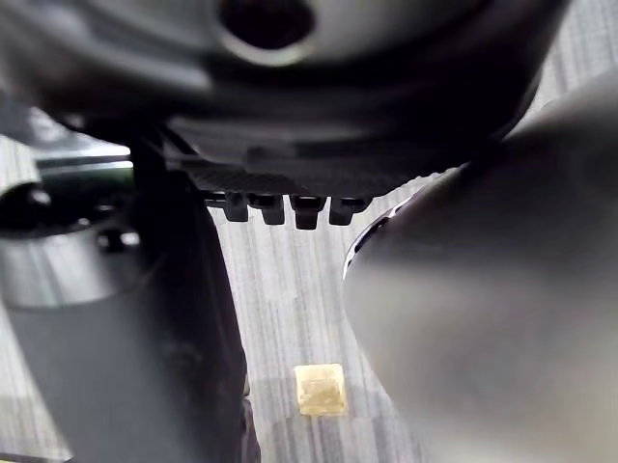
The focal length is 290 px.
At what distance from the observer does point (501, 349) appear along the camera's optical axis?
0.077 metres

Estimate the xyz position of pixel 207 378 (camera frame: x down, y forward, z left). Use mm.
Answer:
(30, 61, 23)

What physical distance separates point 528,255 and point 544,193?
0.058ft

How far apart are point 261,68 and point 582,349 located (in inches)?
3.40

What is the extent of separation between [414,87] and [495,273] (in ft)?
0.190

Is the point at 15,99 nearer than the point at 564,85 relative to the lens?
Yes

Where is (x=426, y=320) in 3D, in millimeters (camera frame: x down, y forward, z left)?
(29, 99, -38)

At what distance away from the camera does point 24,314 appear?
0.140ft

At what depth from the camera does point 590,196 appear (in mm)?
70

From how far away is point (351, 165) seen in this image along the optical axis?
6.4 cm

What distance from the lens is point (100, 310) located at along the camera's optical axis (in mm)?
44

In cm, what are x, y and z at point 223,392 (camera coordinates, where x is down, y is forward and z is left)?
(3.6, 6.7, 2.1)

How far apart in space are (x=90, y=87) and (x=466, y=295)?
0.099 metres

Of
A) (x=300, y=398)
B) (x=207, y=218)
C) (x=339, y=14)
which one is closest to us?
(x=339, y=14)

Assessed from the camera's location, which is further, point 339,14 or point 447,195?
point 447,195

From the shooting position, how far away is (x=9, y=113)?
4.4 centimetres

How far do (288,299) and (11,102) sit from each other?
710 mm

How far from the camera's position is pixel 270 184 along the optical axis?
0.247 ft

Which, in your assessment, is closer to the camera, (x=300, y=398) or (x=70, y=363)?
(x=70, y=363)

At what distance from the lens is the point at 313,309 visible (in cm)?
71.9

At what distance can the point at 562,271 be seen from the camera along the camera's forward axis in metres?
0.070

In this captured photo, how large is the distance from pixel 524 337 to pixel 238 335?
0.241 feet

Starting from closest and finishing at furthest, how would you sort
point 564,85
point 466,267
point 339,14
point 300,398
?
point 339,14, point 466,267, point 564,85, point 300,398
